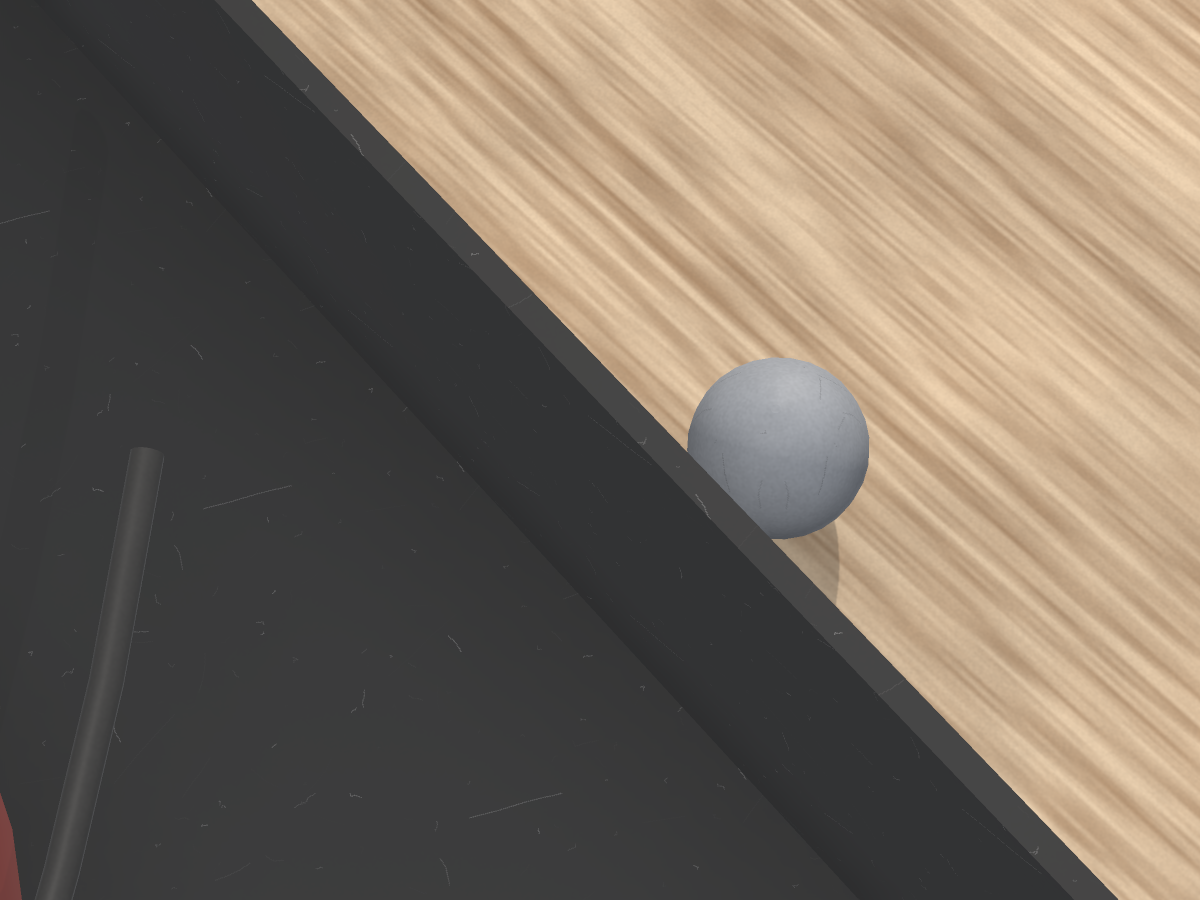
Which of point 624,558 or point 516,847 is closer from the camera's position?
point 624,558

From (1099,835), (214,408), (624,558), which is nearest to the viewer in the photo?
(624,558)

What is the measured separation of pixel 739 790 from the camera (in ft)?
1.682

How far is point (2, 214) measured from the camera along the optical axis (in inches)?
22.73

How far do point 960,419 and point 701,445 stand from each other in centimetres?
5.8

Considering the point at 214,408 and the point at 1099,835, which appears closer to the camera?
the point at 1099,835

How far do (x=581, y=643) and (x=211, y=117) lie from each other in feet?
0.394

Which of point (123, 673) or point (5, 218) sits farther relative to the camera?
point (5, 218)

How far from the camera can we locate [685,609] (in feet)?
1.518

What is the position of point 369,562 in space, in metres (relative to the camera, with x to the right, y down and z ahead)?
(-0.044, 0.022, 0.538)

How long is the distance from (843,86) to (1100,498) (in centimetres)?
10.5

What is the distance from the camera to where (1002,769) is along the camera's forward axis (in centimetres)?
51.3

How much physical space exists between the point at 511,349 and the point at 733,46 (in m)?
0.162

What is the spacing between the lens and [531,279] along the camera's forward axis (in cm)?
56.4

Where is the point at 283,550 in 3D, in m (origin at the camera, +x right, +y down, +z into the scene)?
(-0.061, 0.019, 0.540)

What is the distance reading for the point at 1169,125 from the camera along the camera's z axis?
1.859ft

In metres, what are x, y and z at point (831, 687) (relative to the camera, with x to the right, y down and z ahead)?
(0.034, 0.035, 0.415)

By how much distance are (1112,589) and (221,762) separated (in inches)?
6.69

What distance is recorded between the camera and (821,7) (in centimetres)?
58.5

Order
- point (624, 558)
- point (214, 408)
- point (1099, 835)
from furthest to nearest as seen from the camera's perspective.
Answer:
point (214, 408) → point (1099, 835) → point (624, 558)

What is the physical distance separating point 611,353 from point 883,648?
8.2cm

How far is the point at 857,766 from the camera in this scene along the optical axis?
435 millimetres

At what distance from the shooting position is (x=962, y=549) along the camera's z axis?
0.532 metres
